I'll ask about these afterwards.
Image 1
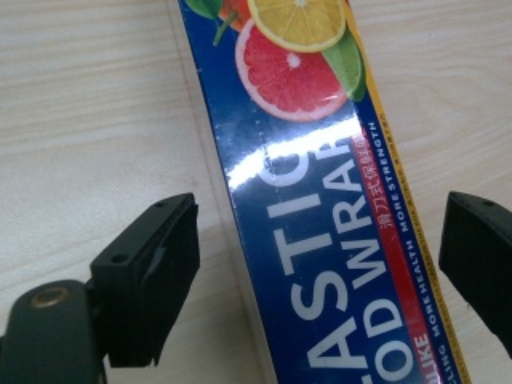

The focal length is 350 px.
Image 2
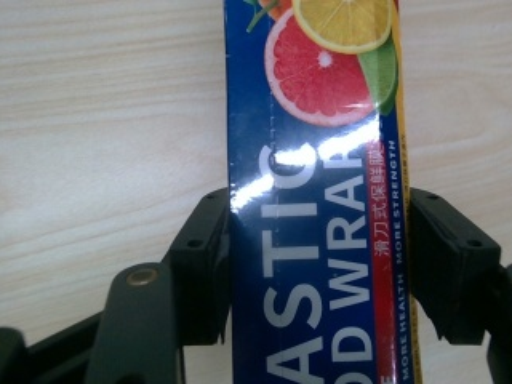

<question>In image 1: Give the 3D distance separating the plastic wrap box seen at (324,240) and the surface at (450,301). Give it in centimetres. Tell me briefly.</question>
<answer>Best guess: 9.8 centimeters.</answer>
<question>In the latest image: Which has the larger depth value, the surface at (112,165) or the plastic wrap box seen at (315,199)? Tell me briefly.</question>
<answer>the surface at (112,165)</answer>
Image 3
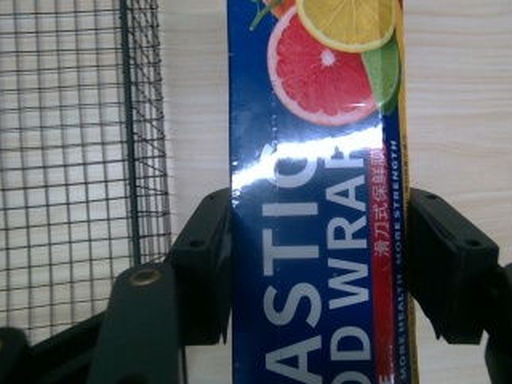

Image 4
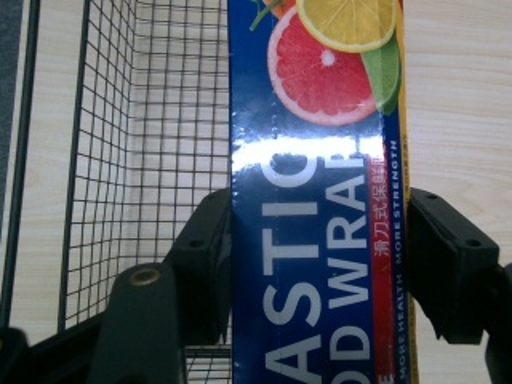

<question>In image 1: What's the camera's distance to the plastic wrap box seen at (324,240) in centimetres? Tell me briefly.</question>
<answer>Maybe 8.6 centimeters.</answer>
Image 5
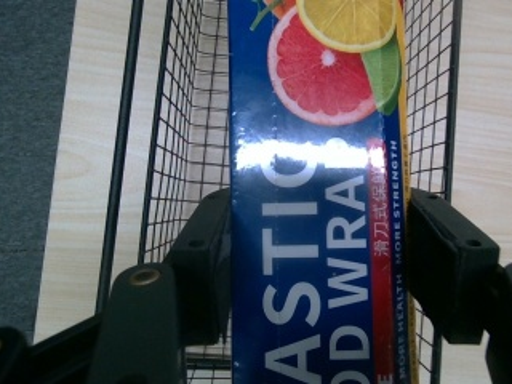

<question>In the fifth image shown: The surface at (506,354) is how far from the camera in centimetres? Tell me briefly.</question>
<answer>The depth is 5.9 centimeters.</answer>
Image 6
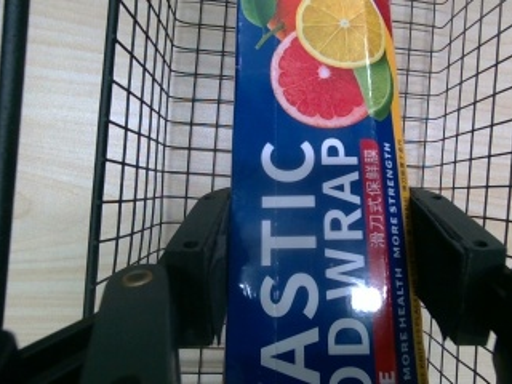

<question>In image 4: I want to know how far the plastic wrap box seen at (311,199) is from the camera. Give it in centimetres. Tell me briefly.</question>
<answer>I'd say 8.6 centimeters.</answer>
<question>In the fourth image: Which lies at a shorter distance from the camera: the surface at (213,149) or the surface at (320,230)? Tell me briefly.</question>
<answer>The surface at (320,230) is closer to the camera.</answer>
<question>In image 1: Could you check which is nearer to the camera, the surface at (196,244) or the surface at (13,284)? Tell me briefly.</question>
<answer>Closer: the surface at (196,244)</answer>
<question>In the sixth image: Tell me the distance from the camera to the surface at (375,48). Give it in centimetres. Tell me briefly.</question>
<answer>Around 9.0 centimeters.</answer>
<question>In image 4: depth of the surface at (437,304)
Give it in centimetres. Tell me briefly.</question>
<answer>Roughly 7.4 centimeters from the viewpoint.</answer>
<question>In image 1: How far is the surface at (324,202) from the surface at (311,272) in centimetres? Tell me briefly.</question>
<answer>I get 1.8 centimeters.</answer>
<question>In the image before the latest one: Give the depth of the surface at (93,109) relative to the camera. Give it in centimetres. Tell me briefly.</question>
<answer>Approximately 24.9 centimeters.</answer>
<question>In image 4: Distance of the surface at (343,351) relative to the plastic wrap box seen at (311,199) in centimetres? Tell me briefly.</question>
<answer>3.7 centimeters</answer>
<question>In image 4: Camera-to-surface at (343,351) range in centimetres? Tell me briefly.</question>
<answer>Roughly 8.1 centimeters.</answer>
